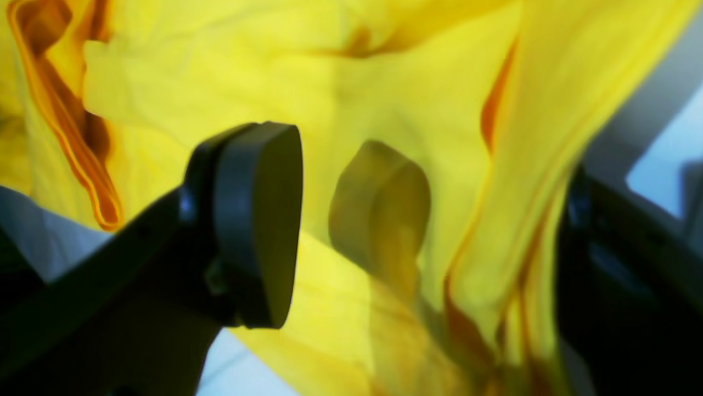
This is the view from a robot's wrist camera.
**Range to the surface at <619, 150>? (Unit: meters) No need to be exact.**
It's about 0.08 meters away.

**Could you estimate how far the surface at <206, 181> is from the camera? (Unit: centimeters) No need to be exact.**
Around 9 centimeters.

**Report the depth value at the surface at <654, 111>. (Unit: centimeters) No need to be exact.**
8 centimeters or so.

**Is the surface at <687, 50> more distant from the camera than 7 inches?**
no

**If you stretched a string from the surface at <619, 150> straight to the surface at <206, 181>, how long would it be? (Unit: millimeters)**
78 millimeters or so.

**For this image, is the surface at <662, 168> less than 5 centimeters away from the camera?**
no

